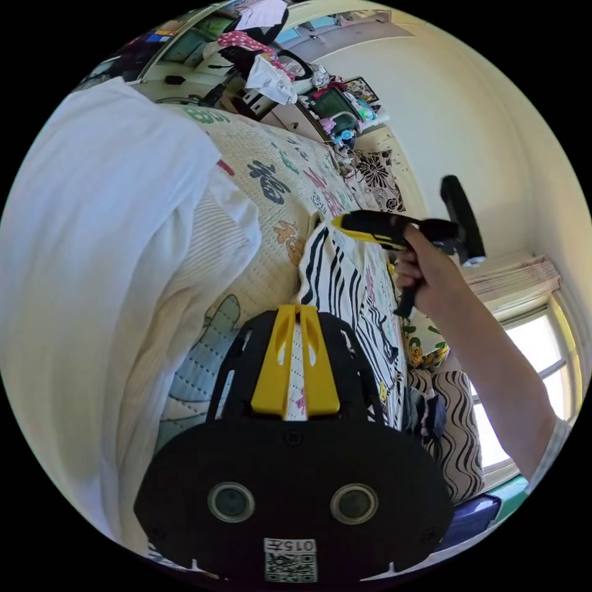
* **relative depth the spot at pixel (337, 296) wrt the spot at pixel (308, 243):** 0.058 metres.
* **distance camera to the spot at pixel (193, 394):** 0.104 metres.
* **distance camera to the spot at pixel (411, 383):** 1.173 metres.
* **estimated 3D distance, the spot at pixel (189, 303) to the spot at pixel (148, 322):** 0.035 metres.
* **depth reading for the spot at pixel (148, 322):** 0.080 metres.
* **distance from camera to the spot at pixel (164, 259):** 0.084 metres.
